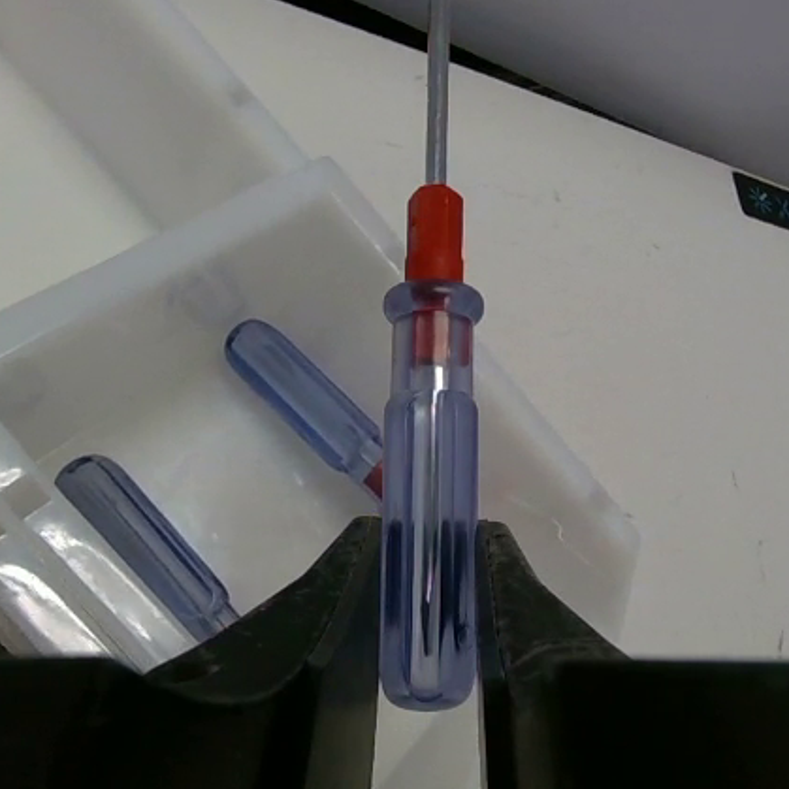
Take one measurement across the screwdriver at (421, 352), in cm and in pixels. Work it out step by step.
True size ≈ 1.6 cm
Edge pixels: (391, 352), (470, 353)
Size in pixels = √((470 − 391)² + (353 − 352)²) = 79 px
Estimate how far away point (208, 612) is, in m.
0.191
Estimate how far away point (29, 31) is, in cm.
23.5
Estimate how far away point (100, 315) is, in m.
0.162
